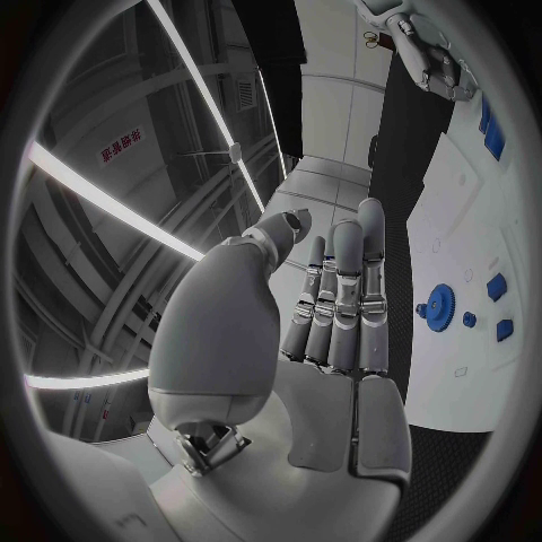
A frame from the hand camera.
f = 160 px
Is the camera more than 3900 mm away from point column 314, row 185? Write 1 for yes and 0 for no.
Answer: 0
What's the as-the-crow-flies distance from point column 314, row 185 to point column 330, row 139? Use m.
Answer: 0.581 m
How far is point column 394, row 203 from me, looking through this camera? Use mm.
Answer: 436 mm
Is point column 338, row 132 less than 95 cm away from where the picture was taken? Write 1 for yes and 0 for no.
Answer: 0
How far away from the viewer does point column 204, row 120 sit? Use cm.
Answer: 210.2 cm
